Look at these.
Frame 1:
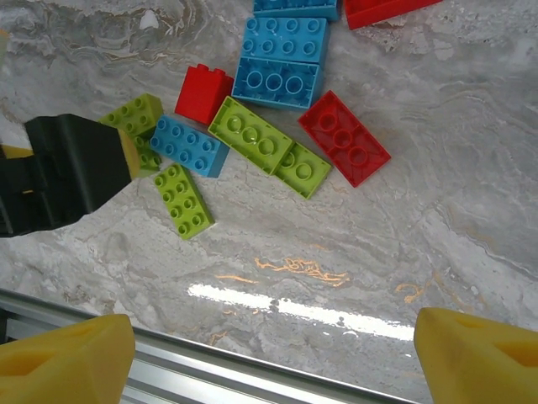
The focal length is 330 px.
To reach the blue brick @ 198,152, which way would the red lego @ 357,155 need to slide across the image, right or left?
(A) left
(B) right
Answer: (A)
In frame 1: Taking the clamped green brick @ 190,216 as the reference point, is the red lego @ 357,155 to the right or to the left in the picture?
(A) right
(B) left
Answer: (A)
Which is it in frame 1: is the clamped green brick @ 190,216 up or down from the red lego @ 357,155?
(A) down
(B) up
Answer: (A)
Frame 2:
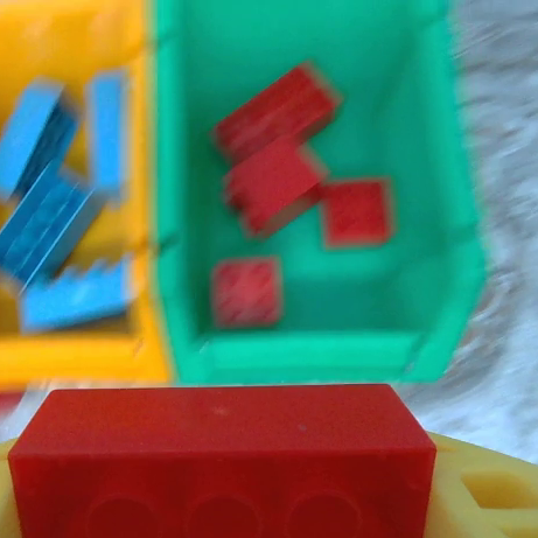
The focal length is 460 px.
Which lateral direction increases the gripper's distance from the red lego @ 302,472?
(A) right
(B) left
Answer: (B)
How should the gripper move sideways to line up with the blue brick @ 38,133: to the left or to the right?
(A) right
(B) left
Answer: (B)
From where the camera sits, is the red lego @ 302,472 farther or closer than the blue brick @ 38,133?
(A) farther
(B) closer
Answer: (B)
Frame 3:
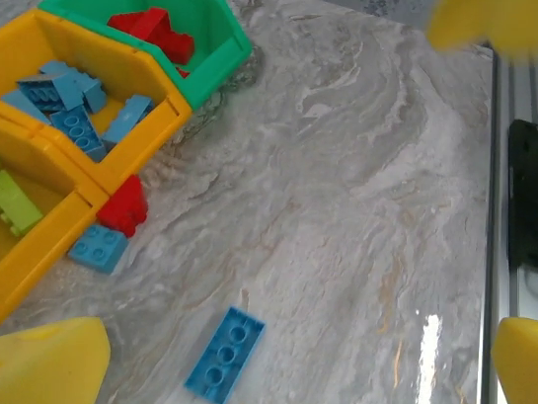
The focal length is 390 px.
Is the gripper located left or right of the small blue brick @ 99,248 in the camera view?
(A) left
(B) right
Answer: (B)
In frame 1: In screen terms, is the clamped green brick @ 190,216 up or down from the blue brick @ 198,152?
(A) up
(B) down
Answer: (B)
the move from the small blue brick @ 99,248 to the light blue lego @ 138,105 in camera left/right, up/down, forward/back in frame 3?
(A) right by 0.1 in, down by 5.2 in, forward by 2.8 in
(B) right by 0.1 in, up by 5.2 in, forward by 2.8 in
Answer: (B)
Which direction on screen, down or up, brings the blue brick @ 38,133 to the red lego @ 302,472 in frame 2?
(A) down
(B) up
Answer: (A)
